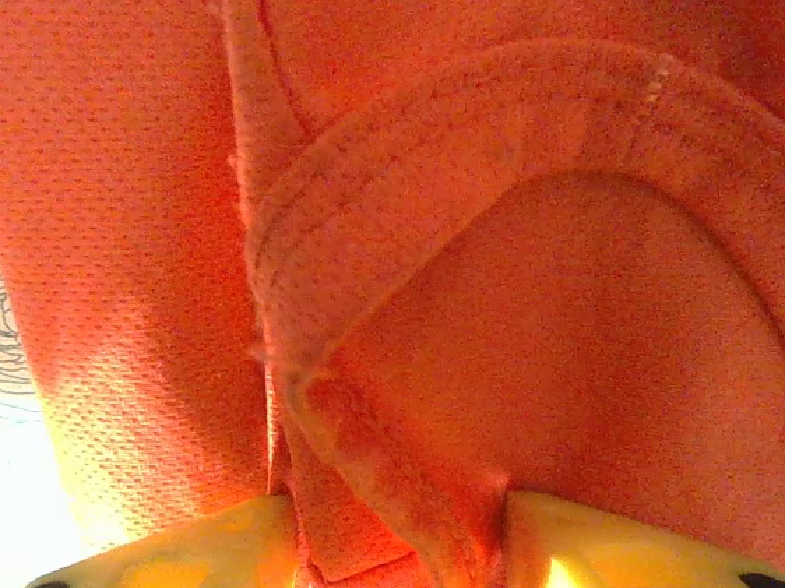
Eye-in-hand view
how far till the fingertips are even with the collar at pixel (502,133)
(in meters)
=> ~0.011 m
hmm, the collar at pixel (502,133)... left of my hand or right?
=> right
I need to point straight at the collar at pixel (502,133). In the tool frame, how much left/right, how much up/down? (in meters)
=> right: 0.014 m, up: 0.062 m
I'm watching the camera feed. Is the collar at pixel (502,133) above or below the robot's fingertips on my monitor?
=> above
